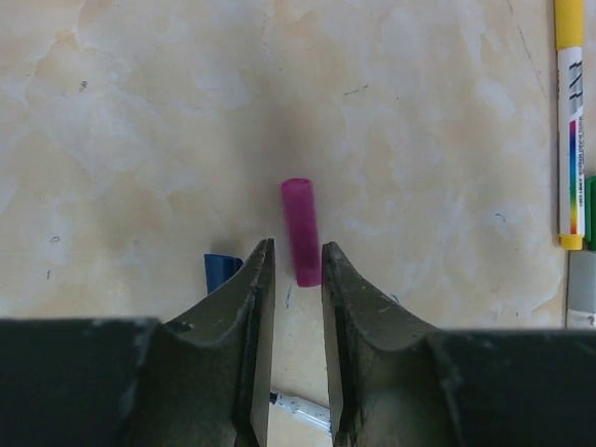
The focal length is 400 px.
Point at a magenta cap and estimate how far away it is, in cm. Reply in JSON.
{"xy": [296, 189], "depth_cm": 15.5}
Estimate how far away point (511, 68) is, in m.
0.195
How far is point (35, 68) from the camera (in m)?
0.136
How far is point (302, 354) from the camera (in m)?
0.166
